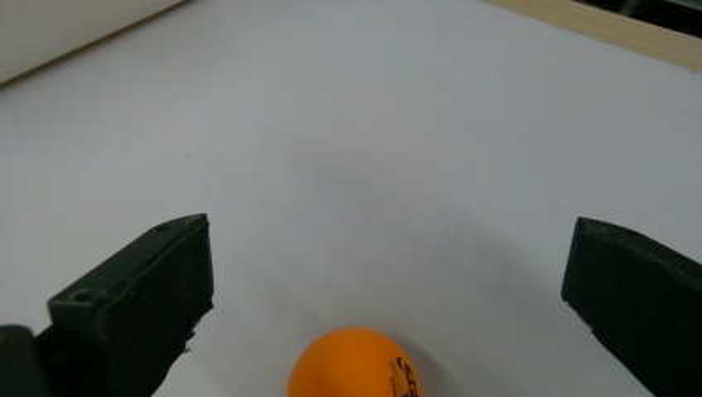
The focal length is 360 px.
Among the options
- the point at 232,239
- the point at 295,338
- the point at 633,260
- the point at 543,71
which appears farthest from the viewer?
the point at 543,71

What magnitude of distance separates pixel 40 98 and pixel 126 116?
0.199ft

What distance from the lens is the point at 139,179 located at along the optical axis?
0.593ft

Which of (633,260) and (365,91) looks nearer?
(633,260)

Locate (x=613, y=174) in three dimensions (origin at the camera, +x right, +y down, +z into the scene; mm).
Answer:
(131, -12, 178)

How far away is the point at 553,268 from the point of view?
152 millimetres

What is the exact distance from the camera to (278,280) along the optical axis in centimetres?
15.0

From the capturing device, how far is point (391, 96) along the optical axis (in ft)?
0.705

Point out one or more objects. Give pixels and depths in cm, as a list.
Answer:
- small orange ball (355, 364): 9.9 cm

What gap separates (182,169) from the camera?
0.184 meters

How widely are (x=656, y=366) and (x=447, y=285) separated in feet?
0.267

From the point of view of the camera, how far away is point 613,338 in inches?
3.03

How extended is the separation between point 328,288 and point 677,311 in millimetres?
109

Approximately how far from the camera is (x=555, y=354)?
13.2cm

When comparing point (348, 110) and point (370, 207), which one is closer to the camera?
point (370, 207)

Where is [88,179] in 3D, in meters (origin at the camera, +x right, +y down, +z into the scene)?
(-0.133, -0.010, 0.181)

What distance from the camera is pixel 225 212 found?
6.66 inches

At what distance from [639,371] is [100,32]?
1.035 ft
